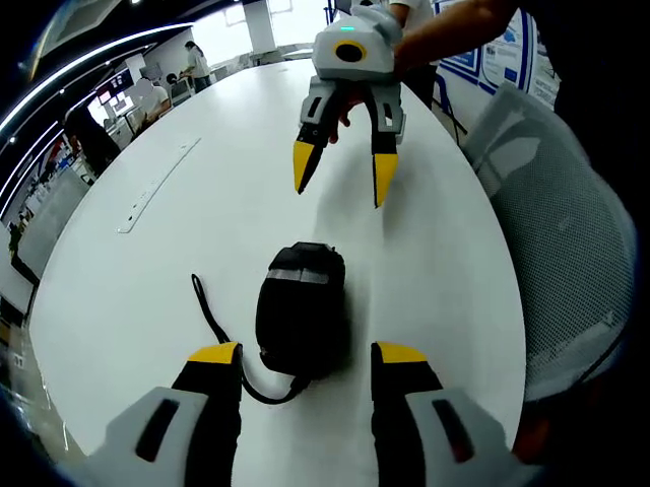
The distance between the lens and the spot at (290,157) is 336 millimetres.
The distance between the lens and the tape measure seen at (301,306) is 102 millimetres.
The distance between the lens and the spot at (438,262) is 198 millimetres.
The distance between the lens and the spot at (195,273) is 232 millimetres.
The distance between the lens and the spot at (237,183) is 318 millimetres.
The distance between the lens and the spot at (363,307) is 186 millimetres.
